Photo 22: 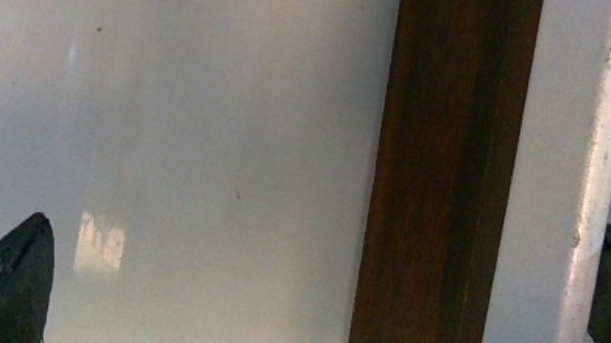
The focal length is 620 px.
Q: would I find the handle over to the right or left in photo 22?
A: right
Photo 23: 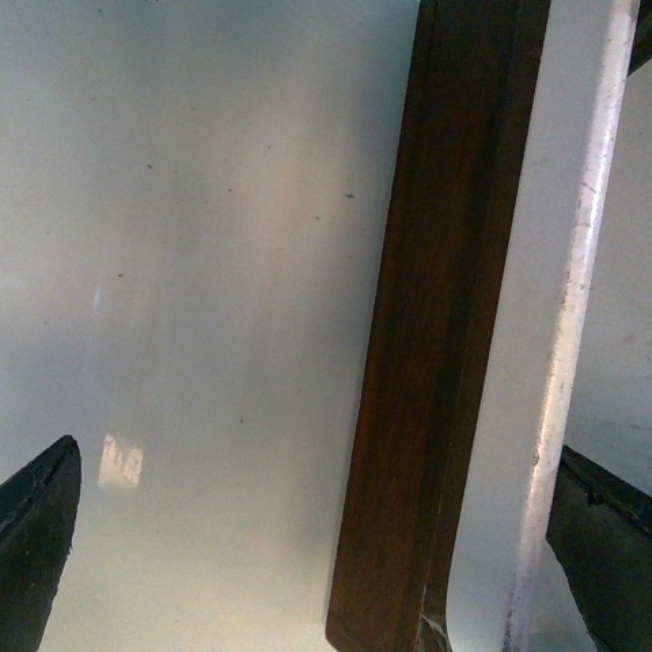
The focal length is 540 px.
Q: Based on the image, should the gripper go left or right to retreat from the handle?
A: left
